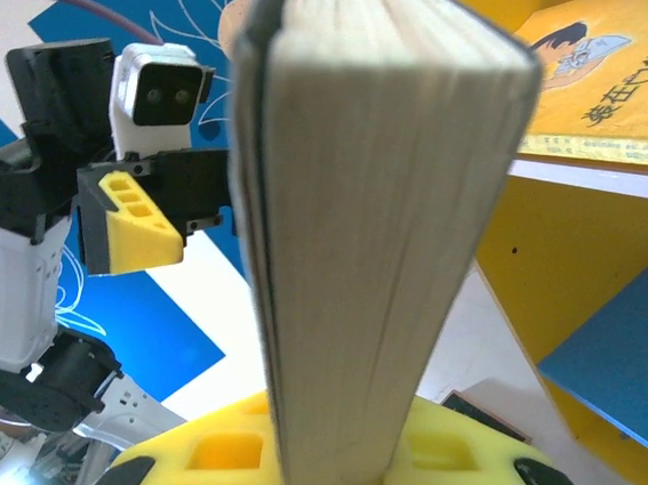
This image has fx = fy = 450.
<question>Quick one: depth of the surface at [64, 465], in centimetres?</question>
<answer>126.4 cm</answer>
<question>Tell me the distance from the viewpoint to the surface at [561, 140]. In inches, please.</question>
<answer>8.1 in</answer>
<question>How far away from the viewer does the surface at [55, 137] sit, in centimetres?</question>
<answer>33.5 cm</answer>
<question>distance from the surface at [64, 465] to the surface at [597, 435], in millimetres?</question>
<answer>1364 mm</answer>
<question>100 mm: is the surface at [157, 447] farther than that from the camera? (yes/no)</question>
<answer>no</answer>
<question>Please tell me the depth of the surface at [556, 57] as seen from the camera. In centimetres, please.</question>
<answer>27.7 cm</answer>
